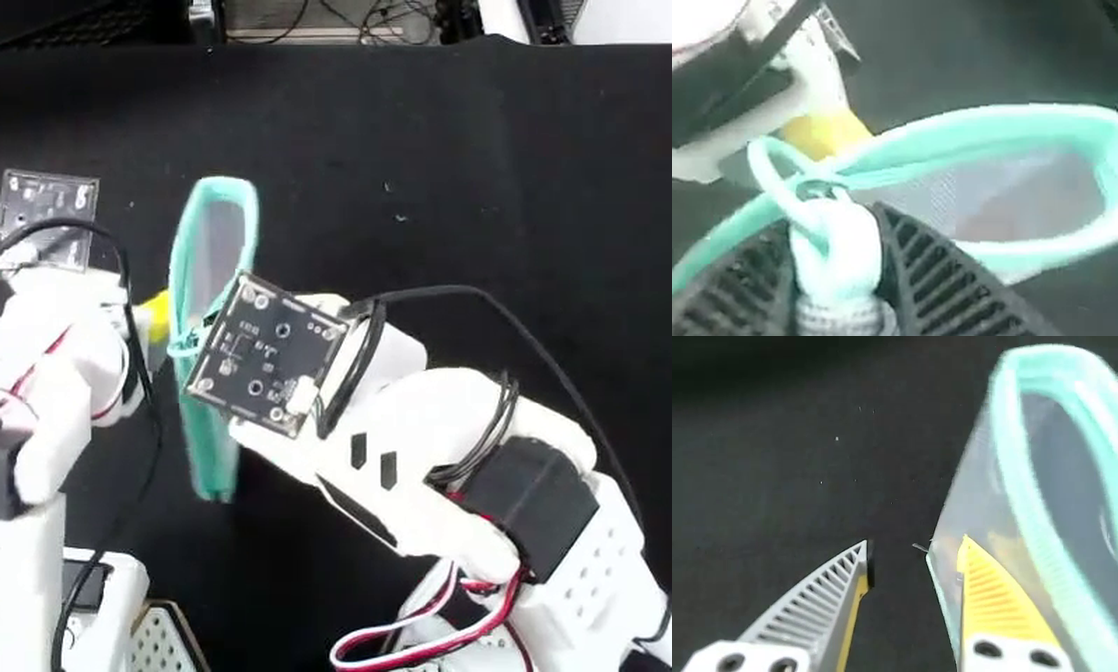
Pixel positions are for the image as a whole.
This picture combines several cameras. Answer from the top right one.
distance camera the point at (686, 232)
approximately 34.0 cm
distance camera the point at (727, 320)
approximately 9.4 cm
distance camera the point at (1006, 93)
approximately 44.4 cm
distance camera the point at (867, 284)
approximately 10.5 cm
distance camera the point at (700, 235)
approximately 34.3 cm
